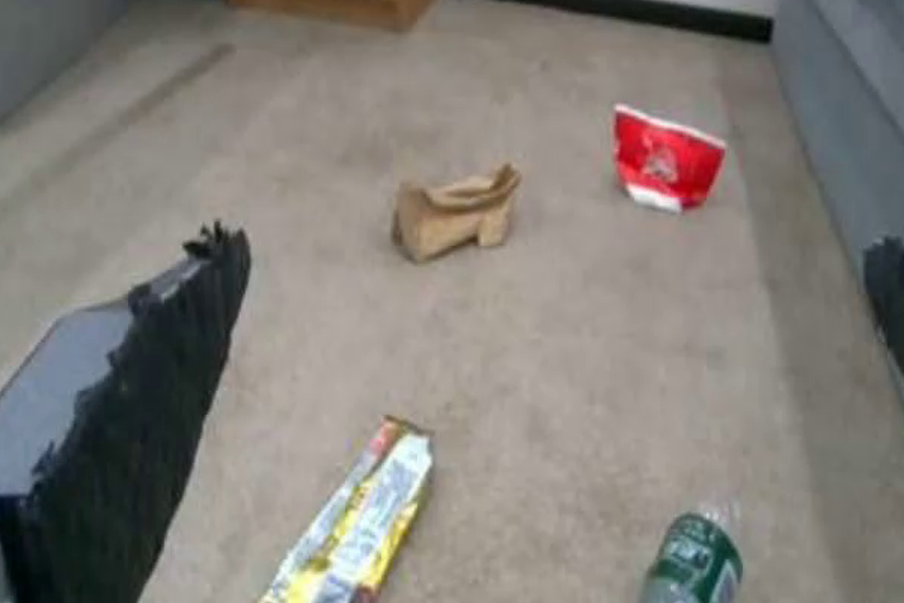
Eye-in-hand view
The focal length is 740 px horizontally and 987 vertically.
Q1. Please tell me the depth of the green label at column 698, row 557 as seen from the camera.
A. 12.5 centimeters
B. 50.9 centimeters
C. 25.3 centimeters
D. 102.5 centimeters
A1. B

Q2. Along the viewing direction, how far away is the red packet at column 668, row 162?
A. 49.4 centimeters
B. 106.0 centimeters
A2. B

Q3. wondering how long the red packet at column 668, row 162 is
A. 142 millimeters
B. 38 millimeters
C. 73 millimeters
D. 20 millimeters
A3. A

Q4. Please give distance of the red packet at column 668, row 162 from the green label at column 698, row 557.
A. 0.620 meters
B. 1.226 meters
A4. A

